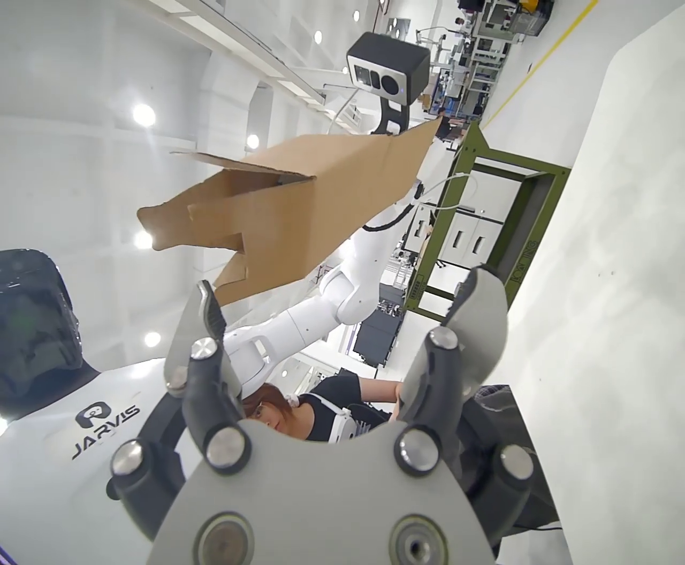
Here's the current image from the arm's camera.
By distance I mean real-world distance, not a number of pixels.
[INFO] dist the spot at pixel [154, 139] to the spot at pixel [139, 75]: 31 inches.
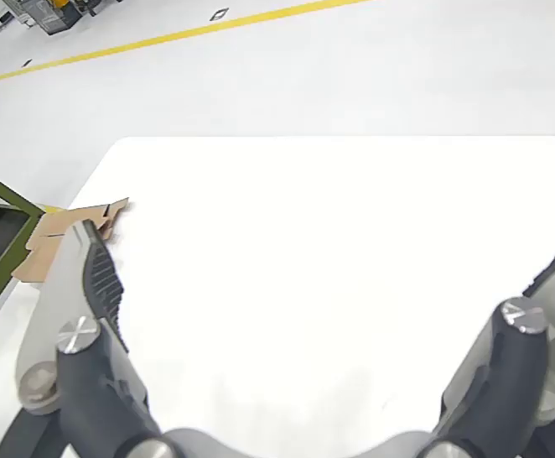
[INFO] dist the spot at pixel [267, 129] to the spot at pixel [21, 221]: 36 inches.
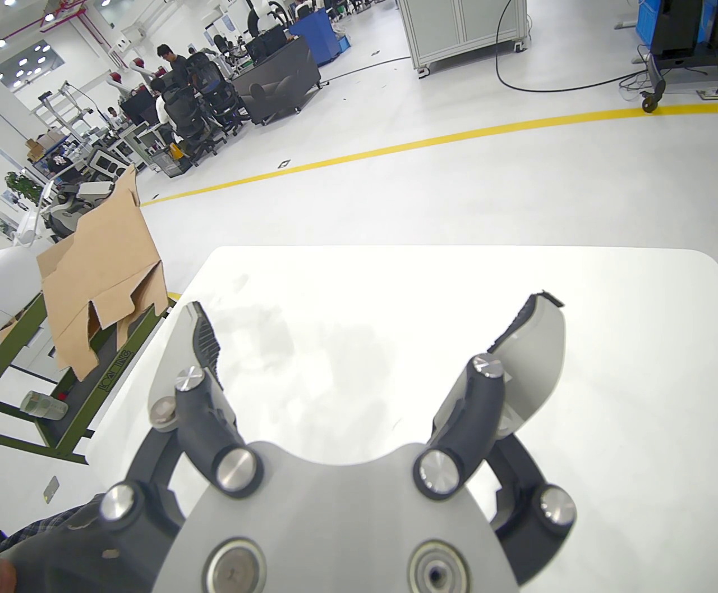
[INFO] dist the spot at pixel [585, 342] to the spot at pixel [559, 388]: 3 inches.
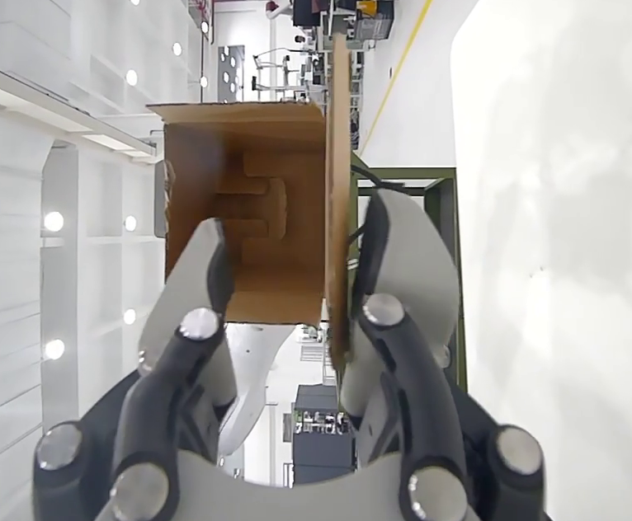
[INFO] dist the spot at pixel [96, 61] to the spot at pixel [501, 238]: 202 inches.
